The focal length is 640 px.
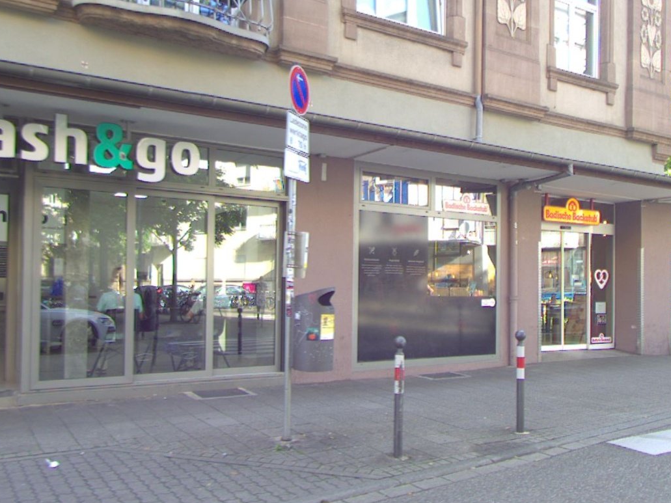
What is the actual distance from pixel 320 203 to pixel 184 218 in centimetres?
576

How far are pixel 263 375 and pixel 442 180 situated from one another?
4.98m

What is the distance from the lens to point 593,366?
9965mm

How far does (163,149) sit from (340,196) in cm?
261

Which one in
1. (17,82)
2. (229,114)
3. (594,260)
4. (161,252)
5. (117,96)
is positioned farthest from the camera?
(594,260)

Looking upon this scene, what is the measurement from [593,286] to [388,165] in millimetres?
8722

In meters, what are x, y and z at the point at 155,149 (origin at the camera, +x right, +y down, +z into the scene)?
(-2.00, -1.08, 7.09)

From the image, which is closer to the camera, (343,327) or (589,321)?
(343,327)

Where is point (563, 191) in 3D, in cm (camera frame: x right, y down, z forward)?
(438, -110, 1239)

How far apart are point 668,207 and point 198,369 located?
38.4 feet

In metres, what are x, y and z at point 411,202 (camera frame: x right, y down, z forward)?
(1.13, -0.71, 9.59)

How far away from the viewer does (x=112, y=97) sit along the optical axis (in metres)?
6.49

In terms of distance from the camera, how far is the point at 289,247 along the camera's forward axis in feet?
18.8

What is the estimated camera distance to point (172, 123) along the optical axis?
24.0 feet

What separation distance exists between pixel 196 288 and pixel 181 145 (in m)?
1.81

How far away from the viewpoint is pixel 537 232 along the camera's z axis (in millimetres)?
11131

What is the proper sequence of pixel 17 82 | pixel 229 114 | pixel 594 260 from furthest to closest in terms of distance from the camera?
pixel 594 260 → pixel 229 114 → pixel 17 82

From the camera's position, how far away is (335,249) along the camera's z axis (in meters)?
8.86

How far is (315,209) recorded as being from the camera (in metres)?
8.69

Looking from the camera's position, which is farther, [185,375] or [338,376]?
[338,376]

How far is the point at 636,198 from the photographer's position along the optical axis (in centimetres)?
1266

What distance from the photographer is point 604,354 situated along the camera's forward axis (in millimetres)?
11541

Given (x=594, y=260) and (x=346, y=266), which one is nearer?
(x=346, y=266)
